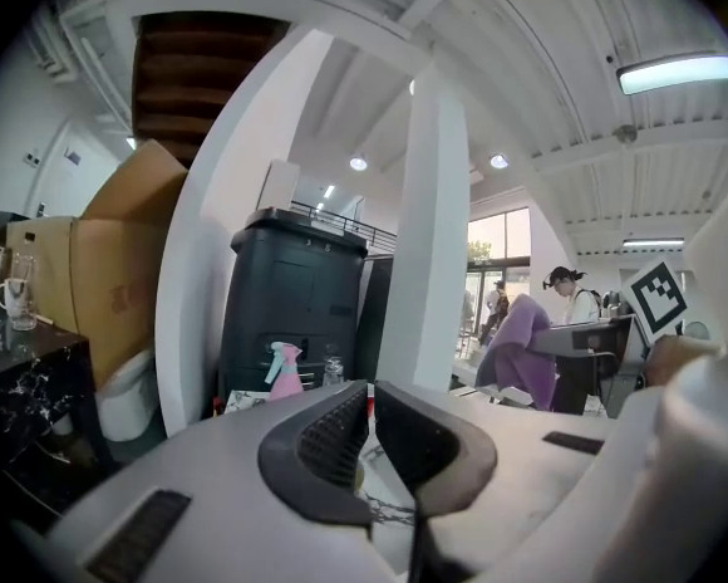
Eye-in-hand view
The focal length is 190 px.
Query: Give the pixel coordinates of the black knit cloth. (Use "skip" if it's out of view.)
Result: skip
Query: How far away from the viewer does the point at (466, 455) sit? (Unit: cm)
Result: 4.2
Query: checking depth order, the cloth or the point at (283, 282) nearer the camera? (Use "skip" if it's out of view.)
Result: cloth
